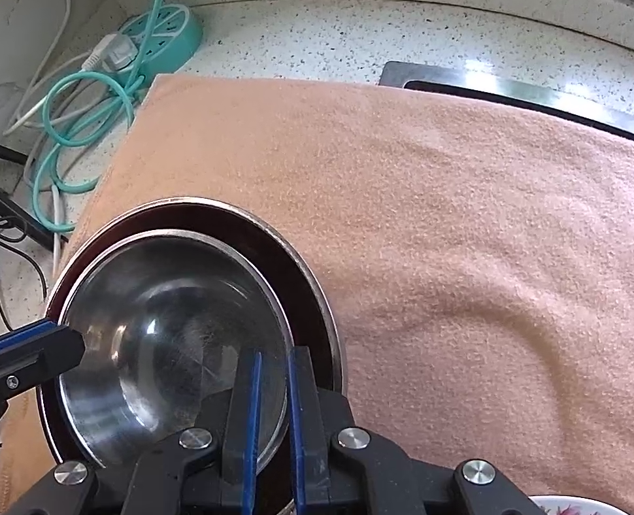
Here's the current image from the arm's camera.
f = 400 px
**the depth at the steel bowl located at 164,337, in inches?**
About 6.6 in from the camera.

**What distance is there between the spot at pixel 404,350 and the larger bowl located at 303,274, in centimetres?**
Roughly 8.2 cm in a straight line.

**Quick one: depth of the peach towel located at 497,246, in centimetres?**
The depth is 19.8 cm.

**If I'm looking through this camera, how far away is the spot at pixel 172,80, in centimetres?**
Estimated at 30.1 cm.

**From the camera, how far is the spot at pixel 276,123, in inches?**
Approximately 10.3 in.

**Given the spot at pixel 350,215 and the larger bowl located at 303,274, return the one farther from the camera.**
I think the spot at pixel 350,215.

